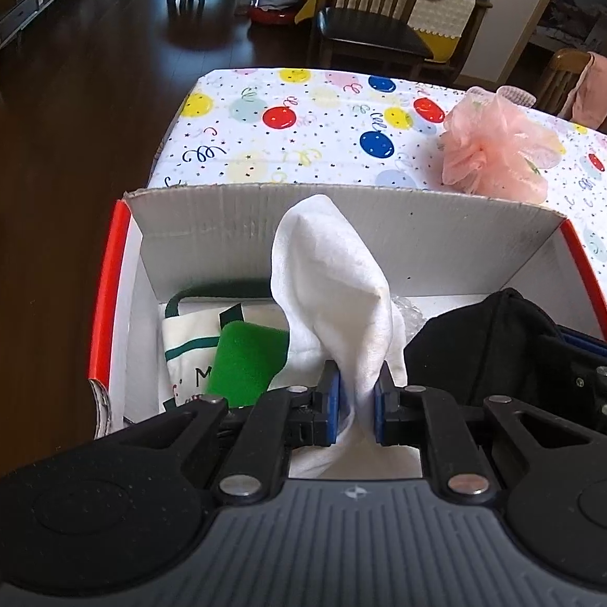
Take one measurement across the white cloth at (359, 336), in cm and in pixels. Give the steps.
Physical size ~ 4.1 cm
Edges: (289, 344), (404, 331)
Size in pixels = sqrt((404 - 289)**2 + (344 - 331)**2) = 116 px
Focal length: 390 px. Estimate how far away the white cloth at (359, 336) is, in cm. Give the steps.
Depth = focal length * physical size / size in pixels = 390 * 4.1 / 116 = 13.8 cm
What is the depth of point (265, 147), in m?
0.349
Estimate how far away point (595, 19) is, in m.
2.306
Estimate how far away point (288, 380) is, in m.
0.135
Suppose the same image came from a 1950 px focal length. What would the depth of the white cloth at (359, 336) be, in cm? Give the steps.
Depth = focal length * physical size / size in pixels = 1950 * 4.1 / 116 = 68.9 cm
